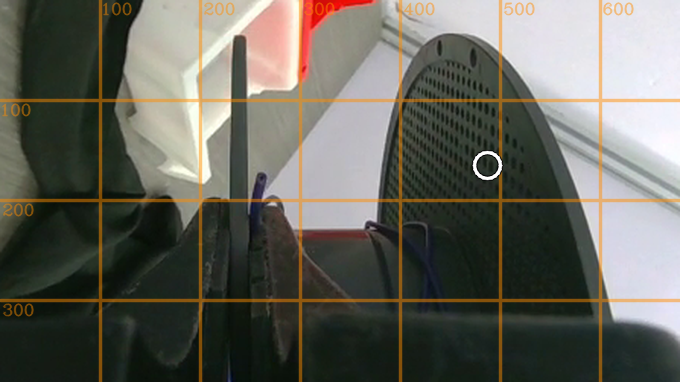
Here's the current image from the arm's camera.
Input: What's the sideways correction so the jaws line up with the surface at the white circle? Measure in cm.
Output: right: 5.8
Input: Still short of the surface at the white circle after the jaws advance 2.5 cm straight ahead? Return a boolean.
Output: false
